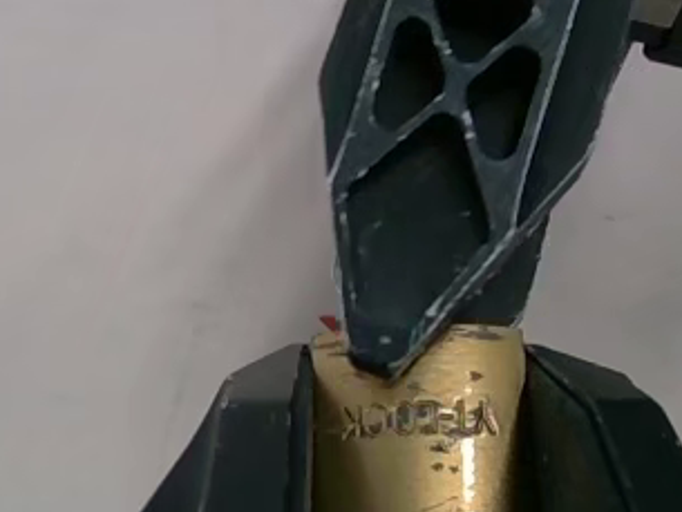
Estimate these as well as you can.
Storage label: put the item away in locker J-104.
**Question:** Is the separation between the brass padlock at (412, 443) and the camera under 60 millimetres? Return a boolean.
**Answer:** false

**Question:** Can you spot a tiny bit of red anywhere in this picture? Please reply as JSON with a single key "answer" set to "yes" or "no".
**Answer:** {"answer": "yes"}

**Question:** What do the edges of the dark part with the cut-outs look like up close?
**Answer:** scuffed, with pale scratches

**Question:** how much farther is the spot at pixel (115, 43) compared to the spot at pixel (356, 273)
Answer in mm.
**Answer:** 167 millimetres

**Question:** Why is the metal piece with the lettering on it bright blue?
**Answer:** The metal piece with the lettering is actually a brassy gold, not blue.

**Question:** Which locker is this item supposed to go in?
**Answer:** It should go in locker J-104.

